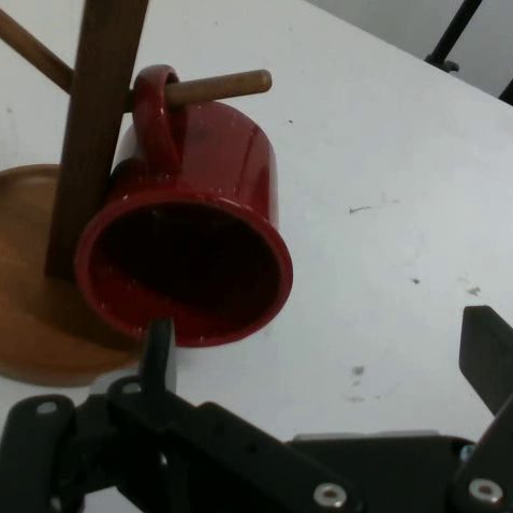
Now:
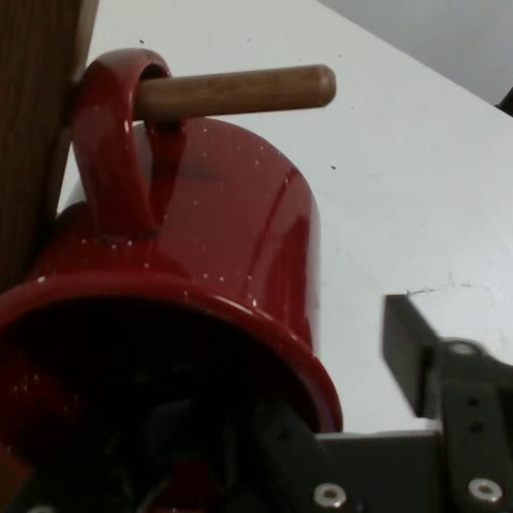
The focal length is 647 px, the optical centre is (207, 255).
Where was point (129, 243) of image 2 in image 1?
[167, 175]
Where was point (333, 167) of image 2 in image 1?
[290, 121]
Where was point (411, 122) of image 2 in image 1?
[351, 79]
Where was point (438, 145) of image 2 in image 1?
[373, 95]
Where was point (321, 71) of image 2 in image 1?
[263, 73]
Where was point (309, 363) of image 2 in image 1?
[273, 235]
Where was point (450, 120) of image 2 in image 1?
[382, 74]
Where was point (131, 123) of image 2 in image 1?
[164, 109]
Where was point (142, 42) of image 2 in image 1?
hidden
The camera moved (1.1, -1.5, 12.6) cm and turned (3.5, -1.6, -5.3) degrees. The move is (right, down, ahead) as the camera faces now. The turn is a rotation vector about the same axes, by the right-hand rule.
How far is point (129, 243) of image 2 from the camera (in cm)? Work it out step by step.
In image 1: (167, 175)
Lens distortion: small
With the camera's turn undone = (167, 175) rotated by (-3.5, 1.6, 5.3) degrees = (191, 212)
Disparity in x = 191 − 129 = 62 px
Pixels from centre = 191 − 207 = -16 px
Depth = (focal length × move right − pixels from centre × move ahead) / disparity = (647 × 1.1 − (-16) × 12.6) / 62 = (711.7 − (-201.6)) / 62 = 913.3 / 62 = 14.7 cm
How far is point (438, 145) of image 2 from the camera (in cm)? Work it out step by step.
In image 1: (373, 95)
Lens distortion: small
With the camera's turn undone = (373, 95) rotated by (-3.5, 1.6, 5.3) degrees = (402, 152)
Disparity in x = 402 − 438 = -36 px
Pixels from centre = 402 − 207 = 195 px
Depth = (focal length × move right − pixels from centre × move ahead) / disparity = (647 × 1.1 − 195 × 12.6) / (-36) = (711.7 − 2457) / (-36) = -1745.3 / (-36) = 48.5 cm
